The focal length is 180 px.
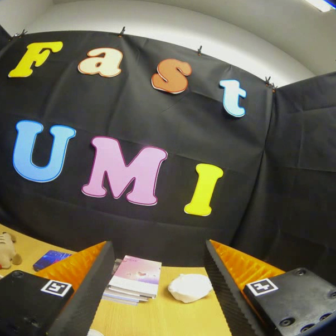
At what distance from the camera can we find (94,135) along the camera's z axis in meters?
0.808

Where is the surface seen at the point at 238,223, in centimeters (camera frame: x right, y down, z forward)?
(43.5, 39.3, 102.3)

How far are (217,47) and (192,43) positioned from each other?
0.721ft

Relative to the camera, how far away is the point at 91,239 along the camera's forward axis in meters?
0.788

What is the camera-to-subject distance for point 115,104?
83.0 cm

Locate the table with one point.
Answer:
(180, 318)

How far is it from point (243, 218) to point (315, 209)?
1.558 feet

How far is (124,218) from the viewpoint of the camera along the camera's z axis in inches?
32.74

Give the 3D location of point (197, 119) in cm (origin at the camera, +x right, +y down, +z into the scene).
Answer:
(16.2, -30.6, 95.5)

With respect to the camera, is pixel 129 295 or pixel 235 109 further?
pixel 235 109

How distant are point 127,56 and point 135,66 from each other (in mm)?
106

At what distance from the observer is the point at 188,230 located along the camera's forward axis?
0.916 meters

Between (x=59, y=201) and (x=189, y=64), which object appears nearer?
(x=59, y=201)

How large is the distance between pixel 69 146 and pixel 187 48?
1.007m

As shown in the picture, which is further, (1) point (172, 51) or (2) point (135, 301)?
(1) point (172, 51)

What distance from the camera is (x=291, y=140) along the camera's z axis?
96.3 cm

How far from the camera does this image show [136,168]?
33.45 inches

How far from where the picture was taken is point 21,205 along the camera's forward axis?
71.2 centimetres
